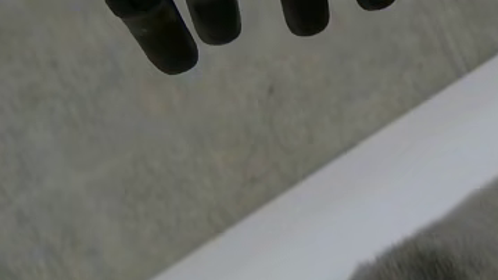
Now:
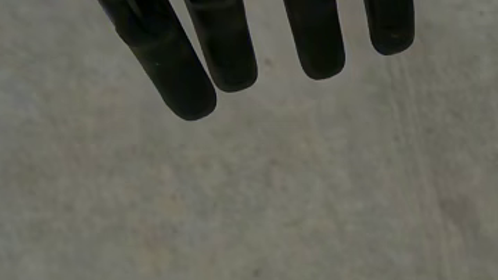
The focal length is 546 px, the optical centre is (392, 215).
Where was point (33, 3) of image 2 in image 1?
out of view
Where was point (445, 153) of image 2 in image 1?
out of view
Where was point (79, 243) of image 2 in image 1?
[80, 100]
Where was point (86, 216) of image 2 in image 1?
[77, 69]
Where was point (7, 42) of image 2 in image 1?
out of view
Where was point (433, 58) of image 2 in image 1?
out of view
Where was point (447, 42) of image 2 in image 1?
out of view
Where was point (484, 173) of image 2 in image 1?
out of view
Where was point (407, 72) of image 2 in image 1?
out of view
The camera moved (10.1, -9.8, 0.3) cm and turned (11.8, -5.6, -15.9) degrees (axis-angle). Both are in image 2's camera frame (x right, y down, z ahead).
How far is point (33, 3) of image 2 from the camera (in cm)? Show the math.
In image 1: out of view, so can't triangulate
Depth by eye ≈ 52.4 cm
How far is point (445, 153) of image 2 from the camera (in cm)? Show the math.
In image 1: out of view, so can't triangulate
Depth by eye ≈ 63.0 cm
